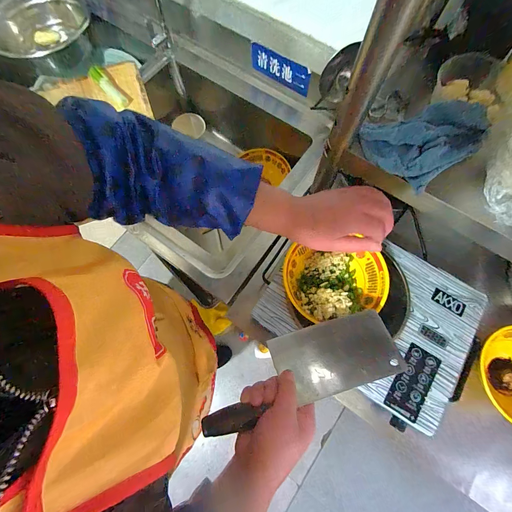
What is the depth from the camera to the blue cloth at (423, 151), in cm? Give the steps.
Edges: (366, 160), (489, 122)
Actual size across the view ≈ 17.6 cm
Apparent size = √((489 − 366)² + (160 − 122)²) = 129 px
Focal length ≈ 270 px
Depth = focal length × actual size / apparent size = 270 × 17.6 / 129 = 36.8 cm
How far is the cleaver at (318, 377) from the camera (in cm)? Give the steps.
Edges: (201, 421), (398, 348)
Actual size across the view ≈ 28.8 cm
Apparent size = √((398 − 201)² + (421 − 348)²) = 210 px
Depth = focal length × actual size / apparent size = 270 × 28.8 / 210 = 37.0 cm
